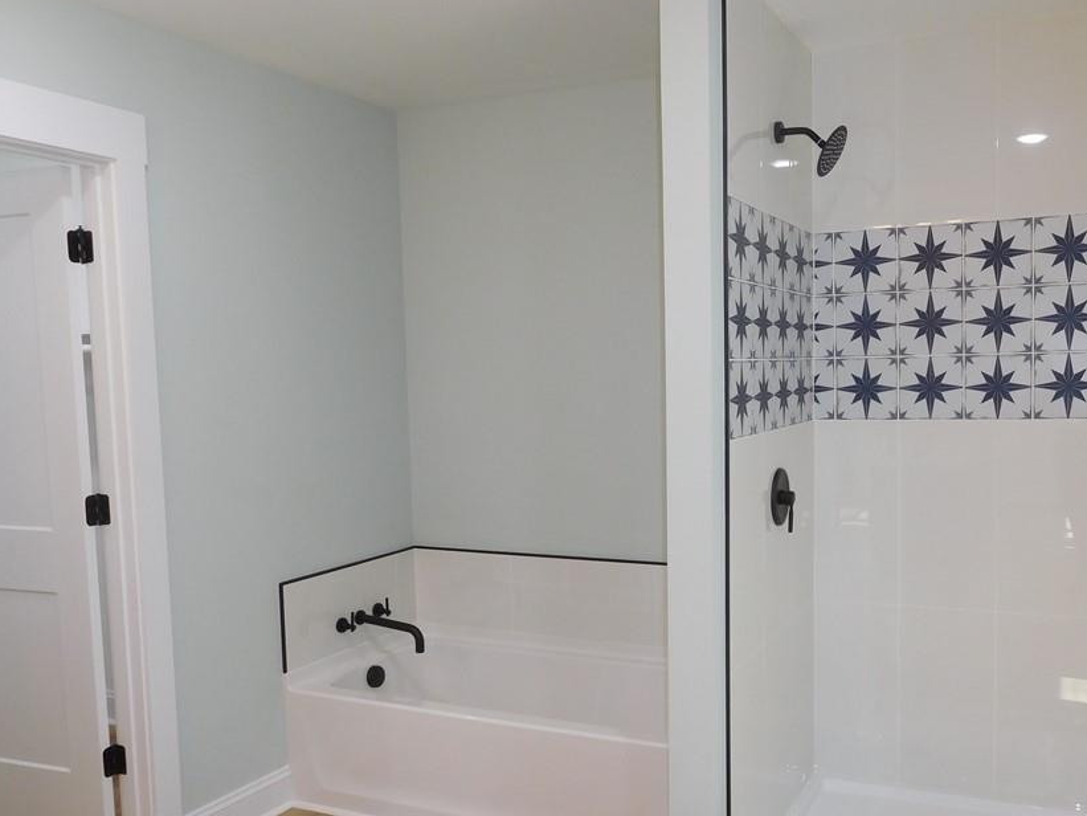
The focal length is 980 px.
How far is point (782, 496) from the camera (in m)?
2.914
